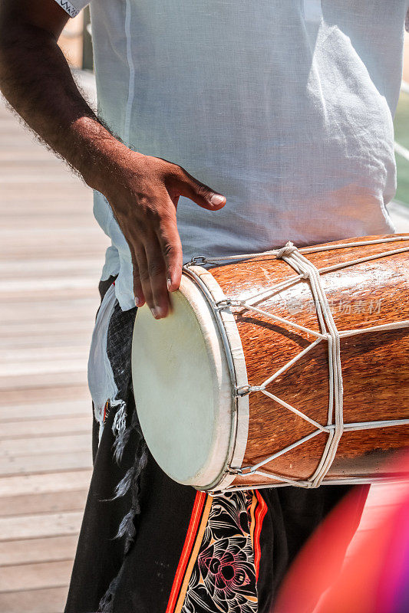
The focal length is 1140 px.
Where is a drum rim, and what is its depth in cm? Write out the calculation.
Location: (233, 372)
Edges: (210, 270), (230, 484)
Apparent span = sqrt((230 - 210)^2 + (484 - 270)^2) = 215 px
True span ≈ 23.3 cm
Depth = focal length * true span / apparent span = 1140 * 23.3 / 215 = 123.5 cm
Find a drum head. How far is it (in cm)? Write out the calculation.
Location: (183, 388)
Edges: (183, 275), (193, 485)
Apparent span = sqrt((193 - 183)^2 + (485 - 275)^2) = 210 px
True span ≈ 23.7 cm
Depth = focal length * true span / apparent span = 1140 * 23.7 / 210 = 128.7 cm
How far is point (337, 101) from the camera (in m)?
1.378
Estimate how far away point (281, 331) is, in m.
1.250
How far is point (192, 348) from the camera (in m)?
1.254
